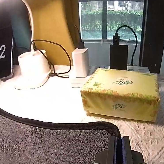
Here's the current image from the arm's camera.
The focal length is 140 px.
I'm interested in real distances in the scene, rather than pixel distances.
<question>How far apart, point to point, are point (x=57, y=158) and point (x=11, y=115)? Tell me briefly.</question>
<answer>Around 14.8 centimetres, point to point.</answer>
<question>Depth of point (x=34, y=109) from the viewer? Answer in a sentence.</question>
<answer>That's 26.8 centimetres.</answer>
<question>I want to know how far point (x=11, y=115) is from the camera. Answer in a sentence.</question>
<answer>Its depth is about 24.4 centimetres.</answer>
<question>Depth estimate for point (x=57, y=158), please. Tell me briefly.</question>
<answer>15.0 centimetres or so.</answer>
